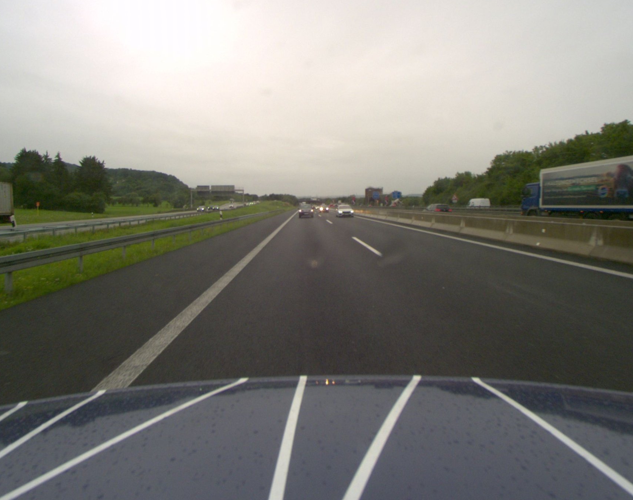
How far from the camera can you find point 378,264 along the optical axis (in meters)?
9.23

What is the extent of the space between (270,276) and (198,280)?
1671 millimetres

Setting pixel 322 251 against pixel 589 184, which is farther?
pixel 589 184

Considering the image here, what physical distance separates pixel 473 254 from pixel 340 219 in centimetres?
2405

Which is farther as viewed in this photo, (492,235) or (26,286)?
(492,235)

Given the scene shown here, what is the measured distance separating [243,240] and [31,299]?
10336 mm

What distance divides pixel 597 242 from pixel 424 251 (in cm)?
437

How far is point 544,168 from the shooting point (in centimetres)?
6596

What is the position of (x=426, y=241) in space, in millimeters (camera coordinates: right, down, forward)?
(4495, -417, 14083)

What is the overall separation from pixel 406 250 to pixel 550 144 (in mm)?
76740

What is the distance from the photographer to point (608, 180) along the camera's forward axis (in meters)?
17.7

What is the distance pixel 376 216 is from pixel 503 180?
6064 cm

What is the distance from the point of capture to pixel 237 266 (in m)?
9.45

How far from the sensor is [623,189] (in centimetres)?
1703

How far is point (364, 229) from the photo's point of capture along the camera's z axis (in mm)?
20153

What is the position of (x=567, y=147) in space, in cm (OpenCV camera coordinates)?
(4518, -1872, 6069)

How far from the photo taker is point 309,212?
136 feet

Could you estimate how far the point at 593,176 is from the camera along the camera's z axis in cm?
1870

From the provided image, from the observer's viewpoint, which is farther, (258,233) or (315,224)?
(315,224)

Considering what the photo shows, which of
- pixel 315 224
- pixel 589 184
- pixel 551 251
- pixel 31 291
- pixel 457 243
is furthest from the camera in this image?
pixel 315 224

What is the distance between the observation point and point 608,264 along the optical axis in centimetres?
811

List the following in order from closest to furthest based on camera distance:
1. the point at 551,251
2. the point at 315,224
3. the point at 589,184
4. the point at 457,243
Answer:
the point at 551,251 → the point at 457,243 → the point at 589,184 → the point at 315,224

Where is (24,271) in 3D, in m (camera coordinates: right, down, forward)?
(-5.64, 0.40, 6.37)
